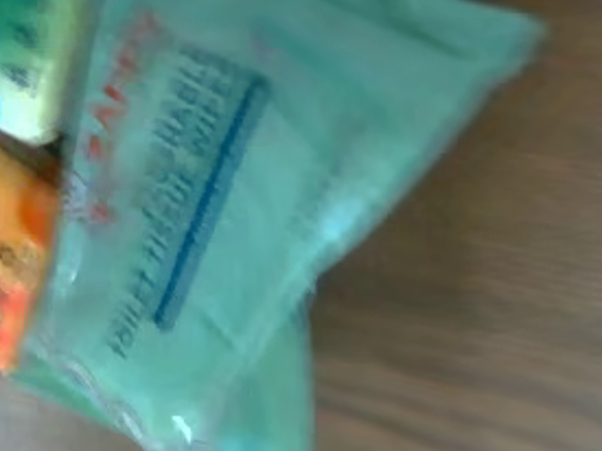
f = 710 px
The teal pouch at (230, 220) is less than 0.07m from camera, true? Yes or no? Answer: No
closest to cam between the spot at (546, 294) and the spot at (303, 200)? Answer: The spot at (303, 200)
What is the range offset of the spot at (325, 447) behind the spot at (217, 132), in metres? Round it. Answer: 0.07m
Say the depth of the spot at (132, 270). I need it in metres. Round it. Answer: 0.14m
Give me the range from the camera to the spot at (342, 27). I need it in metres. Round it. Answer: 0.12m
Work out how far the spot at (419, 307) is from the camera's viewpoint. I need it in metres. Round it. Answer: 0.17m
